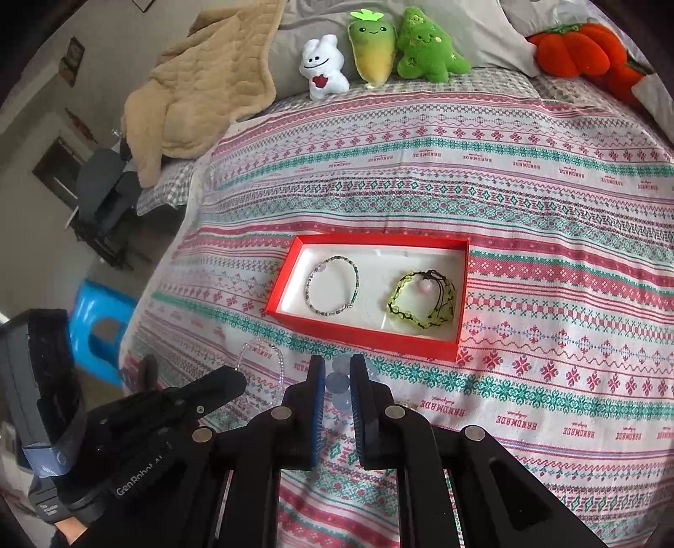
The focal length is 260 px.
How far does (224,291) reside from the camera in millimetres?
330

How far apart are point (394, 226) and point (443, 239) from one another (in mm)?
89

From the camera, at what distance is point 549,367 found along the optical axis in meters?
0.158

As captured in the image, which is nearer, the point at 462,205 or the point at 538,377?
the point at 538,377

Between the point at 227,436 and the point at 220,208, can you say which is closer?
the point at 227,436

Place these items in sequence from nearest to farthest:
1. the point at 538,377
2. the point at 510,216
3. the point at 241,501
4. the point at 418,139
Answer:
the point at 241,501 < the point at 538,377 < the point at 510,216 < the point at 418,139

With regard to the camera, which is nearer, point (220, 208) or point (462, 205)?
point (462, 205)

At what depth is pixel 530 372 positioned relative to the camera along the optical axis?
16.7 cm

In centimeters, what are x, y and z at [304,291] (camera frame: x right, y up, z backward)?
(-3.3, 0.5, -25.4)

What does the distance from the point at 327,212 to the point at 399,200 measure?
0.307 ft

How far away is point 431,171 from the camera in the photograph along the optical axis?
0.289 metres

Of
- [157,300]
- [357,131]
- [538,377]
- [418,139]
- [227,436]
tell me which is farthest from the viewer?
[157,300]

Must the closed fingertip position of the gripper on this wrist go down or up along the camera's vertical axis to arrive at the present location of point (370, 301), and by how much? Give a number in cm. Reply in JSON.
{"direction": "up", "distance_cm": 3.2}

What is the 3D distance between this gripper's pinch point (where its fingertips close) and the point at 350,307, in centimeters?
10.4

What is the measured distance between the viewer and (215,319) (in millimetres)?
319

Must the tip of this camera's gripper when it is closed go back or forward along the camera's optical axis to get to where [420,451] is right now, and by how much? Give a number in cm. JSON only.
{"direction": "back", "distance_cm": 6.8}

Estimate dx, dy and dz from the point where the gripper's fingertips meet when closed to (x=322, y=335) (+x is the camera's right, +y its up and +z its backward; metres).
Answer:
(-0.017, -0.002, -0.120)

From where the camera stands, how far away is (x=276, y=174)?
431 millimetres

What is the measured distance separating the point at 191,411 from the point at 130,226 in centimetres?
219.9

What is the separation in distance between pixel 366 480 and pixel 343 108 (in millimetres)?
539

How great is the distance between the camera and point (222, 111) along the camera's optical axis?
623 millimetres

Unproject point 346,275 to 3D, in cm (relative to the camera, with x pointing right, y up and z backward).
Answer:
(0.8, 2.0, -24.5)

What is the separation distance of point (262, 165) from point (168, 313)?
33.4cm

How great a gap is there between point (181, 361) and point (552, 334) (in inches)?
18.04

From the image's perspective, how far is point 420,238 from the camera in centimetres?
21.2

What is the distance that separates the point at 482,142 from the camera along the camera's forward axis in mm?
268

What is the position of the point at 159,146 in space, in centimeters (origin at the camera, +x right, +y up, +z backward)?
(-72.1, 60.5, -73.3)
